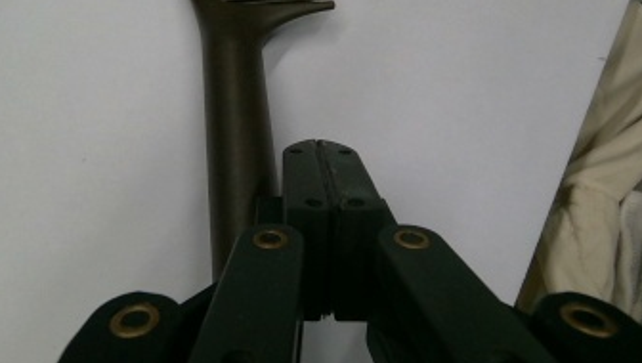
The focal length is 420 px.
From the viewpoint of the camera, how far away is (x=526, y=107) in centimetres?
14.2

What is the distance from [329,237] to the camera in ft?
0.27

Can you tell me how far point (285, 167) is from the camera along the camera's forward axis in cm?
9.7

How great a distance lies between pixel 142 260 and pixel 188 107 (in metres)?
0.05

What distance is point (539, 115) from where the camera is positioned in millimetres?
141

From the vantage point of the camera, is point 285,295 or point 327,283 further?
point 327,283

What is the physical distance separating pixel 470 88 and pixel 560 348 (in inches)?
4.02

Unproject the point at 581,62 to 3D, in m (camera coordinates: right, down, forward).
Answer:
(0.090, -0.042, 0.151)

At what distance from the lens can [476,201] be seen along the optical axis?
0.421 ft

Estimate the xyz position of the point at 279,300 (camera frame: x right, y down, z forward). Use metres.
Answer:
(-0.006, 0.017, 0.059)

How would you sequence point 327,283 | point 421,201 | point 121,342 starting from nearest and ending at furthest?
point 121,342, point 327,283, point 421,201

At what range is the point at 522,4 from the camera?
158mm

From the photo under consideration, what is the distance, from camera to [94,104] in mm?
129

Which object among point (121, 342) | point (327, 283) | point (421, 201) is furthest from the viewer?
point (421, 201)

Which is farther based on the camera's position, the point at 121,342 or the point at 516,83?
the point at 516,83

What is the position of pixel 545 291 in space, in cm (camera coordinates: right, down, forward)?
(10.1, 5.0, 19.5)

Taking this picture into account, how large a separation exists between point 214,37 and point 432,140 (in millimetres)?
75

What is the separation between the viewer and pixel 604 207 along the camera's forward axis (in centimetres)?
20.3

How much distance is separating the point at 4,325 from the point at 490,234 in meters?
0.14

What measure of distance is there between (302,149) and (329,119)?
0.03 metres

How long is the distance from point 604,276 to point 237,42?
18.7 centimetres

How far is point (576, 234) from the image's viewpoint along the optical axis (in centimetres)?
19.6

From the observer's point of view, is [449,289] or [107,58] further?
[107,58]
